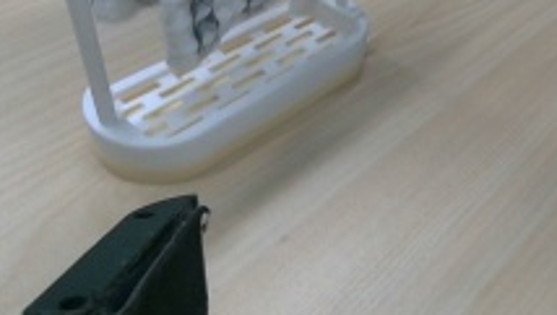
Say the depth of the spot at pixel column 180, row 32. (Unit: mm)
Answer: The depth is 203 mm.
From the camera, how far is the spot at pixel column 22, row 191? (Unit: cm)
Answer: 26.8 cm or so.
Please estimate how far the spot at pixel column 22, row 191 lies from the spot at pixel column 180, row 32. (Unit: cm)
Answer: Roughly 11.8 cm.
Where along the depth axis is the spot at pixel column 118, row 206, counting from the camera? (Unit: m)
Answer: I'd say 0.263 m.
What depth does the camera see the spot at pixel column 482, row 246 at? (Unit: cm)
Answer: About 24.7 cm from the camera.
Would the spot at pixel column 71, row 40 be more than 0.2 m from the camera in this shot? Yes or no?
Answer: Yes
